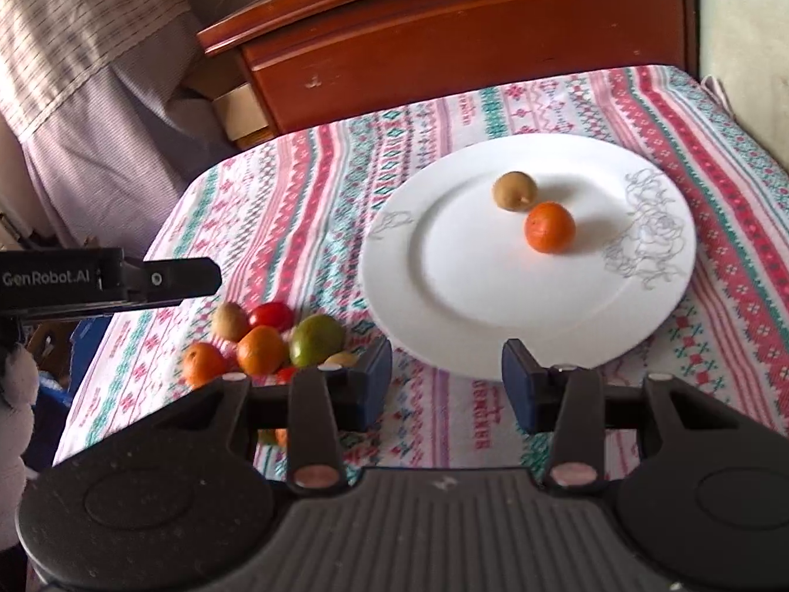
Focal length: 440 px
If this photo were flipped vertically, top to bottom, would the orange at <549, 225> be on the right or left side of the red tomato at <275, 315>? Right.
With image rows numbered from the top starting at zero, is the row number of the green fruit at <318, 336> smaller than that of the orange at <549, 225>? No.
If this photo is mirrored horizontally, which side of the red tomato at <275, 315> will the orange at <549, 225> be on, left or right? Left.
